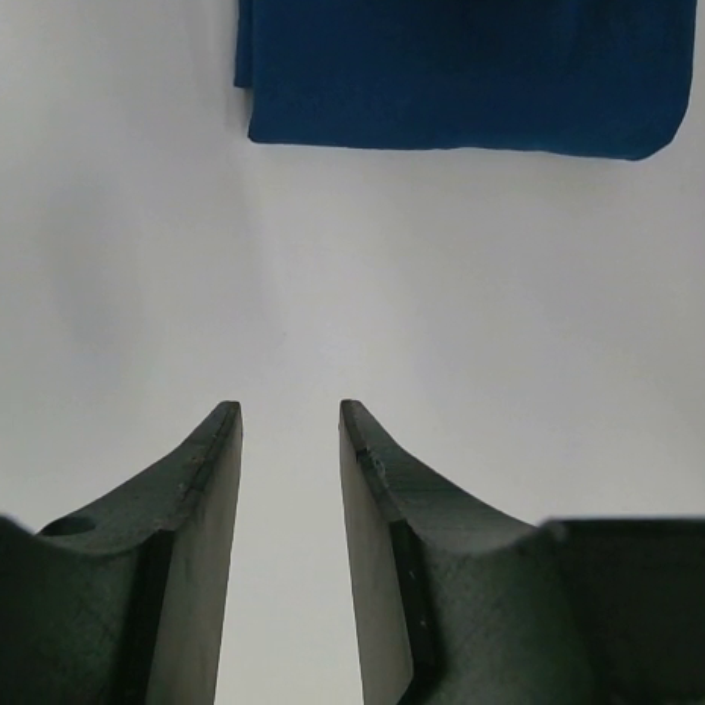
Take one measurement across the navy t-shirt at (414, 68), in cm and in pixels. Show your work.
Real span: about 20.3 cm
Endpoints: (235, 68), (692, 68)
Apparent span = 692 - 235 = 457 px
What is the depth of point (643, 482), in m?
0.331
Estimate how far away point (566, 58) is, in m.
0.240
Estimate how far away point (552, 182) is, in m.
0.287
